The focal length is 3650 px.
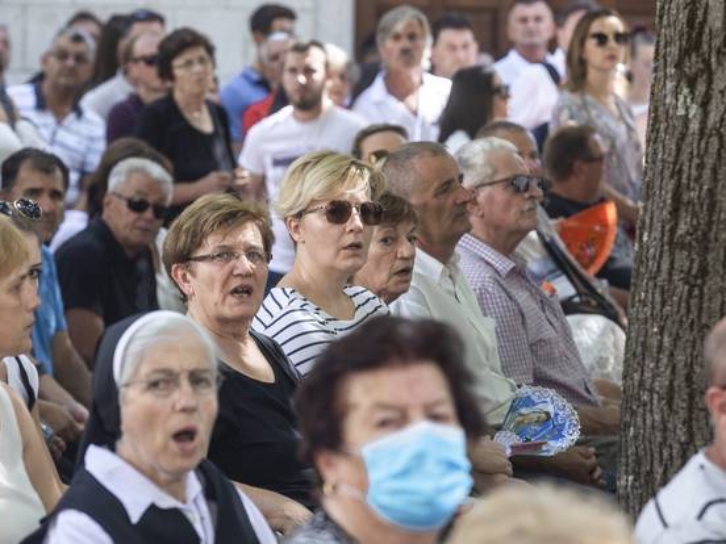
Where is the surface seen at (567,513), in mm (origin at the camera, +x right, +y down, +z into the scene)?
(332, 392, 5926)

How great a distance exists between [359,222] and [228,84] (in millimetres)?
13323

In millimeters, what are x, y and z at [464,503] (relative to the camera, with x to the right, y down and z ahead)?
(305, 694, 10915)

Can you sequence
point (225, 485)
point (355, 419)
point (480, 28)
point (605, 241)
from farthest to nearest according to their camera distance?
point (480, 28) → point (605, 241) → point (225, 485) → point (355, 419)

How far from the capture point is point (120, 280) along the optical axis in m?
16.6

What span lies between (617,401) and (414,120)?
7293mm

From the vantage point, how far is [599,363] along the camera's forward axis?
1677 cm

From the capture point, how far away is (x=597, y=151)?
19284mm

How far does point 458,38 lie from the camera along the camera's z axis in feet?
84.2

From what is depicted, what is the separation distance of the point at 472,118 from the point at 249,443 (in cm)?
995

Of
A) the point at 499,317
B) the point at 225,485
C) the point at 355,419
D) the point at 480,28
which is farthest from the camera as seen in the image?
the point at 480,28

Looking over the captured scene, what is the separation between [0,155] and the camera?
1768 centimetres

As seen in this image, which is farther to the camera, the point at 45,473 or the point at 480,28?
the point at 480,28

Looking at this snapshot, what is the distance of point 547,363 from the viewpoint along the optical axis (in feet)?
47.6

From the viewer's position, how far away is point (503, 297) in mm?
14353

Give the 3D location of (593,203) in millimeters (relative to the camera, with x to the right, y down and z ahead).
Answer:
(1220, -365, 19299)

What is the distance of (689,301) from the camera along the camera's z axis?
11.2 metres

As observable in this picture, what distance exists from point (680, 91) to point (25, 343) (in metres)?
2.35

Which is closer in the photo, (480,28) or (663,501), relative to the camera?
(663,501)

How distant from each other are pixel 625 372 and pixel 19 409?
2.31m

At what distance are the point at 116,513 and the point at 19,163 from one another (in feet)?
26.4

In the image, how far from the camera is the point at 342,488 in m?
7.39

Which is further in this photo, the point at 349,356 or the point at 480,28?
the point at 480,28
